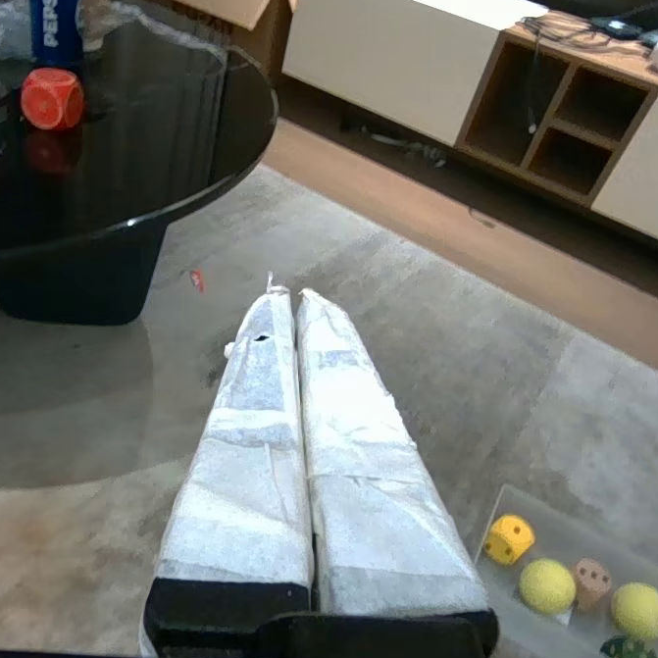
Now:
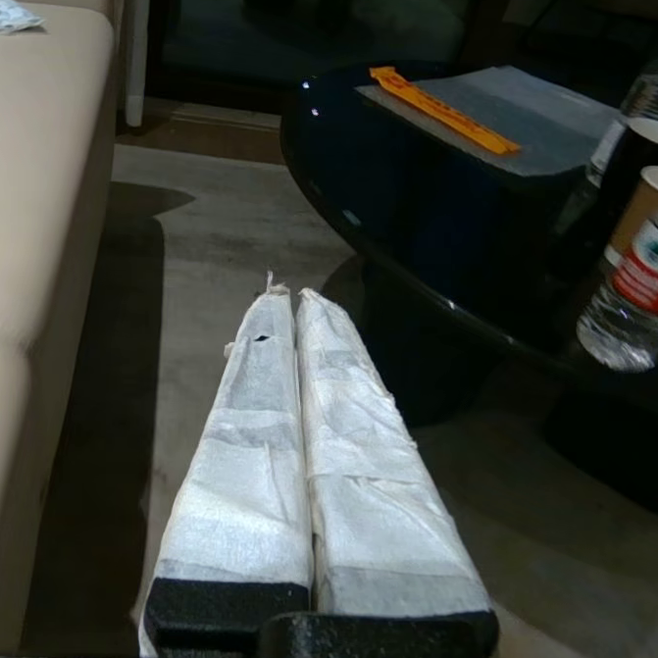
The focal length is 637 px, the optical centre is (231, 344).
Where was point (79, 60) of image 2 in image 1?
out of view
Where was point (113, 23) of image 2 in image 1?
out of view
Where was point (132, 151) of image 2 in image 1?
out of view
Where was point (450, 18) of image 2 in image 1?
out of view
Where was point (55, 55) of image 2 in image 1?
out of view
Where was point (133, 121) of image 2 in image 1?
out of view
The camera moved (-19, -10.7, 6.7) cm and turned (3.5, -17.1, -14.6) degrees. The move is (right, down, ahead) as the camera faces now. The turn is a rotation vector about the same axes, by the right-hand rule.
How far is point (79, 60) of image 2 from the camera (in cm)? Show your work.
Match in image 1: out of view, so can't triangulate
Depth by eye: about 86.3 cm
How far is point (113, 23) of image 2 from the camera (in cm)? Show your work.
Match in image 1: out of view, so can't triangulate
Depth by eye: about 106.2 cm
